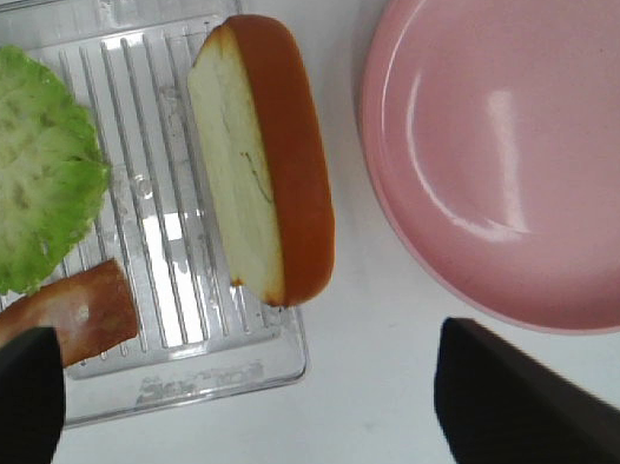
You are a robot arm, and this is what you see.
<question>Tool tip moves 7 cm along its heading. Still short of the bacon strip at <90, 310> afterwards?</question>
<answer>Yes</answer>
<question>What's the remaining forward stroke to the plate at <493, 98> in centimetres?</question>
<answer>20.1 cm</answer>
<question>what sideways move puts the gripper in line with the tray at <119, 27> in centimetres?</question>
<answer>6.3 cm to the left</answer>
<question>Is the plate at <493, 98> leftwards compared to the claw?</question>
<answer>No</answer>
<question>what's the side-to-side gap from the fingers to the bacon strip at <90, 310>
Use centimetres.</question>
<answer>7.9 cm to the left</answer>
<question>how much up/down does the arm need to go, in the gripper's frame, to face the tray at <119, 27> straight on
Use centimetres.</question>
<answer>5.4 cm up</answer>
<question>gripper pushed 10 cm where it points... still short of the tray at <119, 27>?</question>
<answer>Yes</answer>
